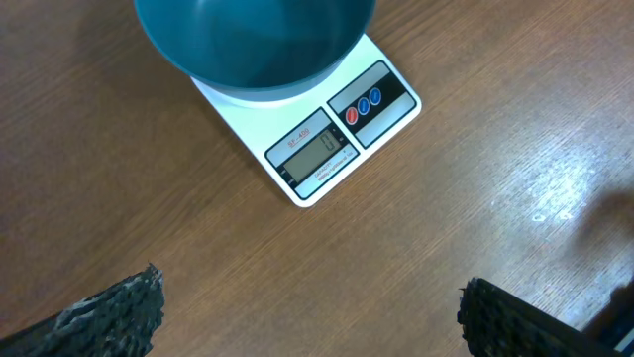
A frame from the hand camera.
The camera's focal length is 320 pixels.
Q1. How far away along the pointing direction is the scale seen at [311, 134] from the gripper fingertips (centimeters)? Format: JSON
A1. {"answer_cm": 20.7}

Q2. How far left or right should I steer the arm to line up with the scale (centimeters)? Format: JSON Positive means right.
A2. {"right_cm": -0.5}

